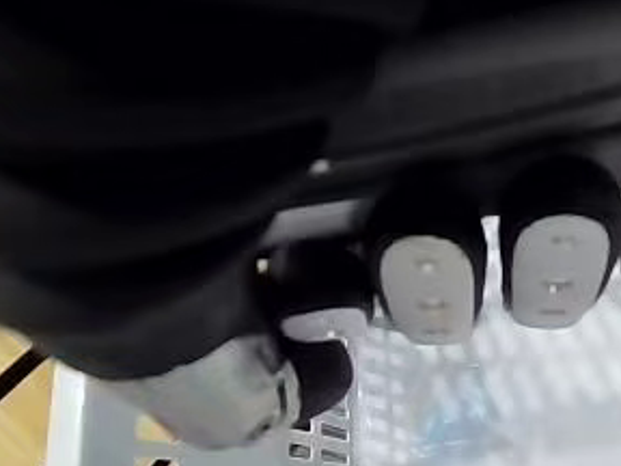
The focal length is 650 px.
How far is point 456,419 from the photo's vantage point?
35.3cm

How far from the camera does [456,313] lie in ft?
0.307

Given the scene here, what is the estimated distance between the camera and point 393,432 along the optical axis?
1.179 feet

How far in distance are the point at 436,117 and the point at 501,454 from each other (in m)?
0.307

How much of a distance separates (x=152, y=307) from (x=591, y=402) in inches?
12.60

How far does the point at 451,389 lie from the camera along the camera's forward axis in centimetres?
36.1

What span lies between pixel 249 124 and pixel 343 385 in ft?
0.200

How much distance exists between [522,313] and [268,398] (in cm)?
4.1

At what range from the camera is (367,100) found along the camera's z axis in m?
0.076

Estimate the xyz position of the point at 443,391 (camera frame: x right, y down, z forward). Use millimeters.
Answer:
(75, 91, 362)

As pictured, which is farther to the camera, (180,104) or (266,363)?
(266,363)

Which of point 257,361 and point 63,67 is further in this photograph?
point 257,361

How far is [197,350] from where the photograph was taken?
0.272ft

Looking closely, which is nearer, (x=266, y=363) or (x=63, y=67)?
(x=63, y=67)

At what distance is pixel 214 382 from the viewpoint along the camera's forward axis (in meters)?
0.090

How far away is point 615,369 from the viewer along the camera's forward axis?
33.2cm

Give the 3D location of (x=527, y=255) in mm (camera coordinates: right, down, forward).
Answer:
(29, 3, 84)

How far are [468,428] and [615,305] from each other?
0.110 metres

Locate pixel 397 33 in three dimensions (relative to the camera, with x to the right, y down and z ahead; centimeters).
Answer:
(0.8, -1.8, 6.4)

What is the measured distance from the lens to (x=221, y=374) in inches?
3.51
